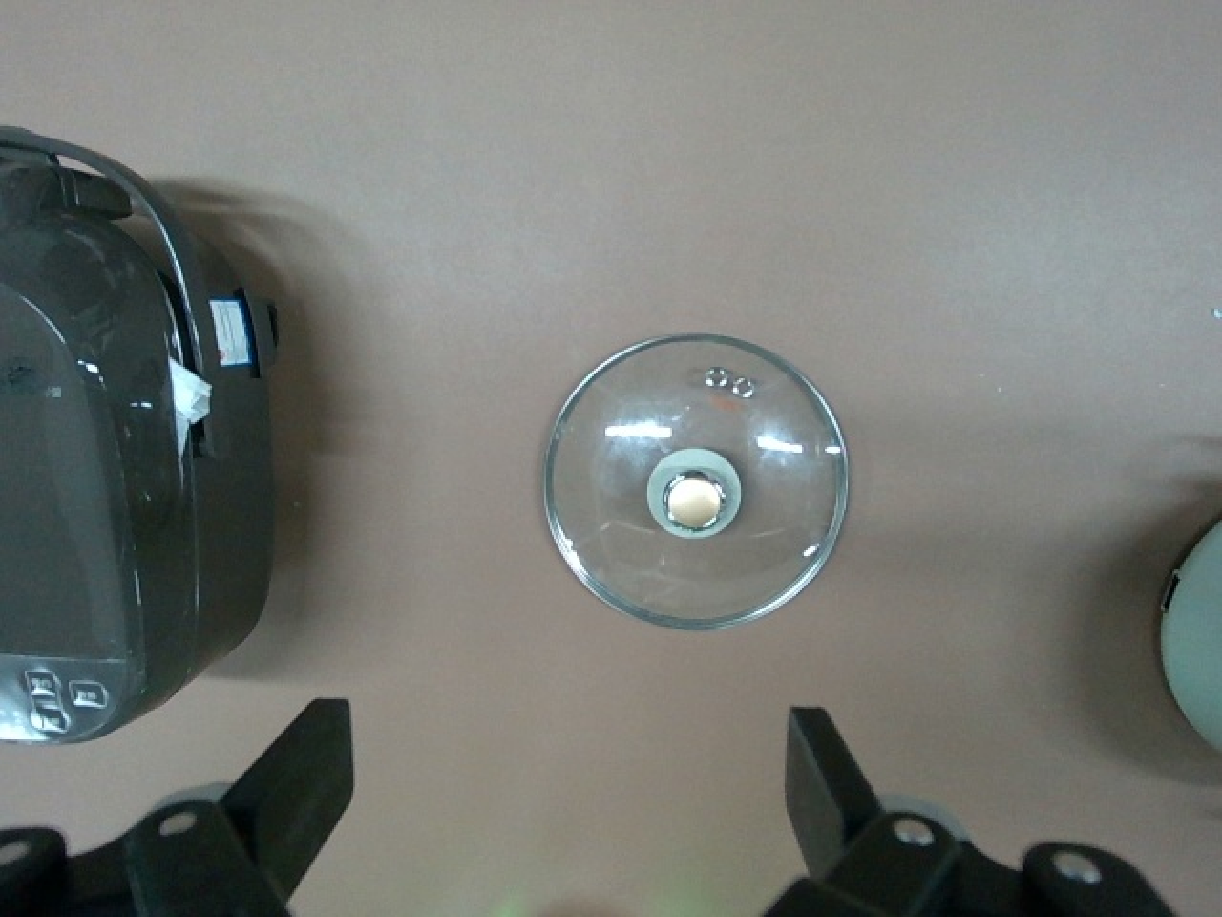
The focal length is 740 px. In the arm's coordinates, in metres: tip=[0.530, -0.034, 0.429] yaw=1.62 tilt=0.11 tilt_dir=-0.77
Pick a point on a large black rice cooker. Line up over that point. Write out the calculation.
Large black rice cooker: pixel (115, 440)
Going straight down, the gripper lands at: (647, 457)
Error right in the image ~ -0.307 m
Error up in the image ~ 0.040 m
Image right, in the arm's axes = (cos(yaw), sin(yaw)) = (cos(1.62), sin(1.62)) = (-0.049, 0.999)
Image up, in the arm's axes = (-sin(yaw), cos(yaw)) = (-0.999, -0.049)
Move = error right * image right + error up * image up = -0.307 * (-0.049, 0.999) + 0.040 * (-0.999, -0.049) = (-0.025, -0.309) m
Goal = tip + move = (0.530, -0.034) + (-0.025, -0.309) = (0.505, -0.343) m
Length of the move = sqrt((-0.025)**2 + (-0.309)**2) = 0.310 m
Lined up before the move (within 0.02 m)? 0.310 >= 0.02, so no
